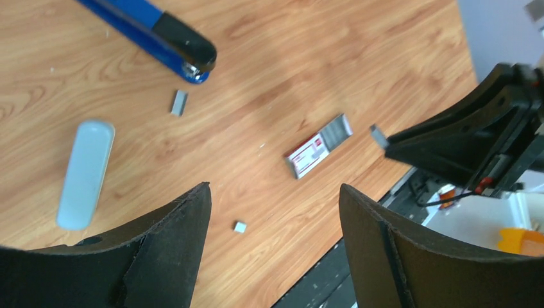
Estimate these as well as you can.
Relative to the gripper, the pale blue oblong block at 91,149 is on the left.
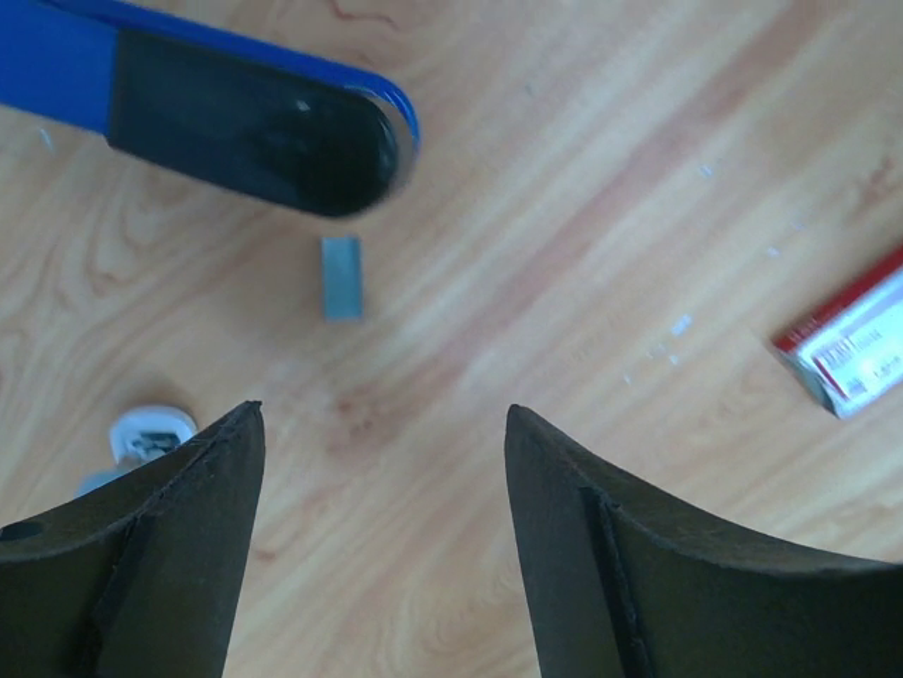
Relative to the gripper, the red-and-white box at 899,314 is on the right.
